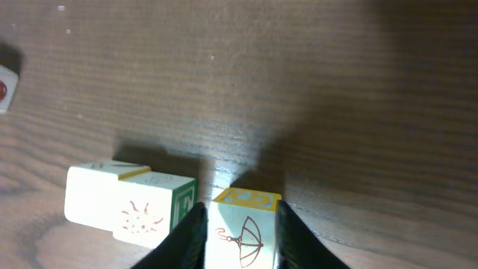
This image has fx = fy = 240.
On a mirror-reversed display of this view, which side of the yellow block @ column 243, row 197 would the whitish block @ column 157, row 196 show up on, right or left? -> right
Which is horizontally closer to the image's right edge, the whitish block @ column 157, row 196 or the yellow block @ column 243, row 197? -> the yellow block
